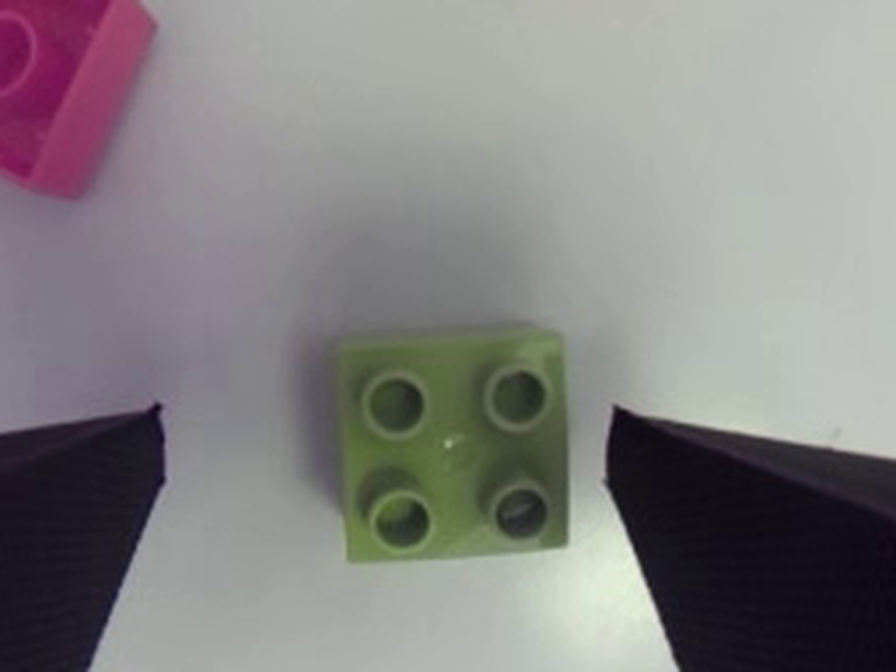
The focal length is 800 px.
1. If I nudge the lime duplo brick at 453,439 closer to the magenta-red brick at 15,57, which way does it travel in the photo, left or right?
left
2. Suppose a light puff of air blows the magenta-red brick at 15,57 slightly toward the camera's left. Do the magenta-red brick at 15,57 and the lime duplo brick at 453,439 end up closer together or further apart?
further apart
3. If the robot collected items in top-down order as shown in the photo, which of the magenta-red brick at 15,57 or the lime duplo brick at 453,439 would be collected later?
the lime duplo brick
